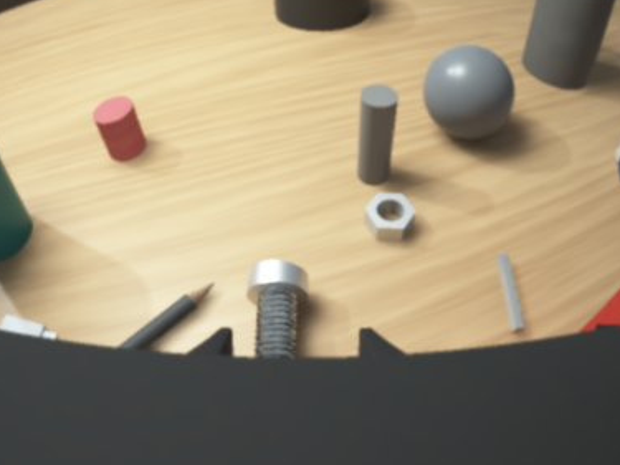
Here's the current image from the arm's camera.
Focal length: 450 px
Report the depth value at the ball at (468, 91).
(A) 44 cm (B) 26 cm
B
Check: point (219, 325) nearer than 50 cm to camera?
(A) Yes (B) No
A
camera-to-nut at (394, 209) minus camera-to-bolt at (276, 305)?
(A) 11 cm (B) 3 cm (C) 6 cm
C
Depth estimate for the cylinder at (376, 133), please.
(A) 25 cm (B) 42 cm
A
Work out how far the pen at (166, 320) is from the camera's viewpoint.
(A) 22 cm (B) 10 cm
A
distance camera point (209, 167)
(A) 43 cm (B) 87 cm (C) 61 cm (D) 30 cm
D
